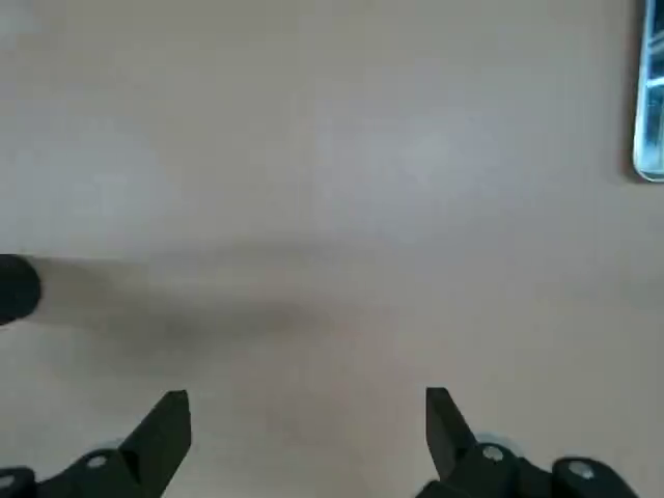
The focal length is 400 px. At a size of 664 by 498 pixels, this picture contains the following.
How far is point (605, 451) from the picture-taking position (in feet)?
1.805

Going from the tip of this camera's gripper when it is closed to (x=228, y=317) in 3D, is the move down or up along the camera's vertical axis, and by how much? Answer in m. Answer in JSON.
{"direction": "down", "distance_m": 0.038}

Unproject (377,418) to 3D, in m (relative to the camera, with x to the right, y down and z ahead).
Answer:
(0.061, 0.234, 0.559)

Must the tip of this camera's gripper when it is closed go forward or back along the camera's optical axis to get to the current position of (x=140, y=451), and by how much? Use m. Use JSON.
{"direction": "back", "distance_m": 0.049}

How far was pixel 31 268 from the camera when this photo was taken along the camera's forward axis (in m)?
0.549

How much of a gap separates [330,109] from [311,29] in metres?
0.101

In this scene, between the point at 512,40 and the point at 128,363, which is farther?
the point at 128,363

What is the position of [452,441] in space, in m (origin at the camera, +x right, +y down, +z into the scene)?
(0.032, 0.051, 0.107)

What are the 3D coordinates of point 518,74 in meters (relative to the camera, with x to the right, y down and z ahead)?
(0.231, -0.221, 0.498)

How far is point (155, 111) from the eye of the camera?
1.711 ft

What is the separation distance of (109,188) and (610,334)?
27.49 inches

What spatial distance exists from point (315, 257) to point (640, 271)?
42.5cm

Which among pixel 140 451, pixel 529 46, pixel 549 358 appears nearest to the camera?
pixel 140 451

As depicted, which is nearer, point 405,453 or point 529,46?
point 529,46

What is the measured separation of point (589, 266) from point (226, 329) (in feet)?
1.612

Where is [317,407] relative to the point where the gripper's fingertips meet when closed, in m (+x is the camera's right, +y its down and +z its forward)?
(-0.013, 0.164, 0.405)

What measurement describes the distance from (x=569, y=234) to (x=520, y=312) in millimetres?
119

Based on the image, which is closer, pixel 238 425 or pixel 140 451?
pixel 140 451

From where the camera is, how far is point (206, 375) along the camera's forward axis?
1.843 ft

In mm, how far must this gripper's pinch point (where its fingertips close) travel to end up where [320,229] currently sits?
385

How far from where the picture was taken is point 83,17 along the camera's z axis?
0.511m

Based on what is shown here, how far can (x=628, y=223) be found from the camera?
1.685ft

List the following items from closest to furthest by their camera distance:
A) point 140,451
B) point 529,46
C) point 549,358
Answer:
point 140,451 → point 529,46 → point 549,358

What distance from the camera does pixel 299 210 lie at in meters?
0.529

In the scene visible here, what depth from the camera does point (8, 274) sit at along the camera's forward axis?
20.15 inches

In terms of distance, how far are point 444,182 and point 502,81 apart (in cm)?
14.3

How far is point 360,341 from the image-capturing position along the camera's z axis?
547 mm
